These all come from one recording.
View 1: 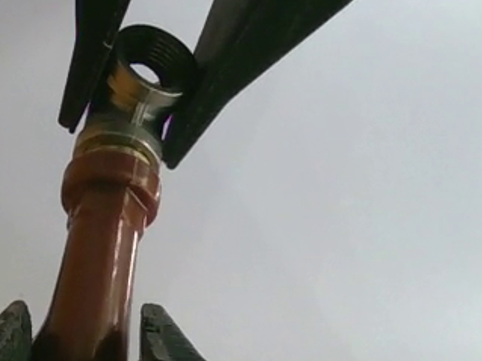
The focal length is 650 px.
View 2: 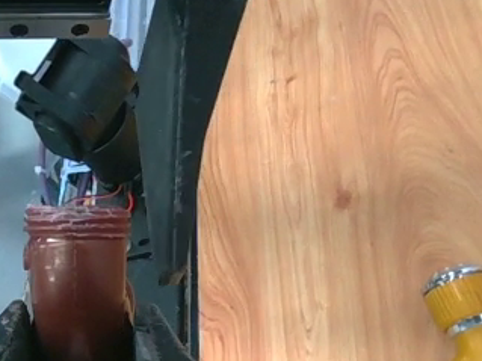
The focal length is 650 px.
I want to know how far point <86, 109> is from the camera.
18 inches
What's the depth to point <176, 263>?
7 inches
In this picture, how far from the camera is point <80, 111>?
18 inches
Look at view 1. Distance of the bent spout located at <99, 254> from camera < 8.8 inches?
Yes
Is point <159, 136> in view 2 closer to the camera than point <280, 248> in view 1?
Yes
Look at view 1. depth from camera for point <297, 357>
32 inches
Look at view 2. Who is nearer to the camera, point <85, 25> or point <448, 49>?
Point <85, 25>
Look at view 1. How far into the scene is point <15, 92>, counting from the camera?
28 inches
